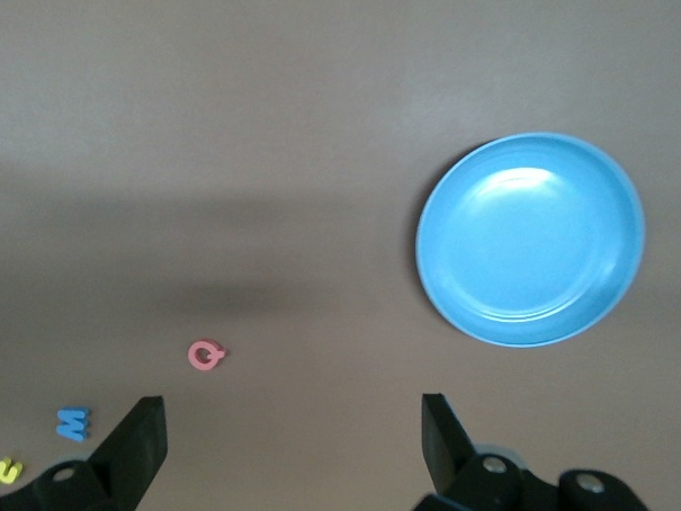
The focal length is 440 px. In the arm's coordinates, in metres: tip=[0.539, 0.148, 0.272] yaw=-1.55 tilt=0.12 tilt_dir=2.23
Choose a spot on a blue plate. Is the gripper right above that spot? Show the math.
Blue plate: at (529, 241)
Spot straight below the gripper: (335, 252)
Offset right in the image: about 0.184 m
Offset up in the image: about 0.011 m
Image right, in the arm's axes = (cos(yaw), sin(yaw)) = (cos(-1.55), sin(-1.55)) = (0.021, -1.000)
Image up, in the arm's axes = (-sin(yaw), cos(yaw)) = (1.000, 0.021)
Move = offset right * image right + offset up * image up = 0.184 * (0.021, -1.000) + 0.011 * (1.000, 0.021) = (0.015, -0.184) m
New position = tip + move = (0.539, 0.148) + (0.015, -0.184) = (0.554, -0.036) m
Distance to move = sqrt(0.015^2 + (-0.184)^2) = 0.185 m
Lined up (within 0.02 m)? 0.185 >= 0.02, so no
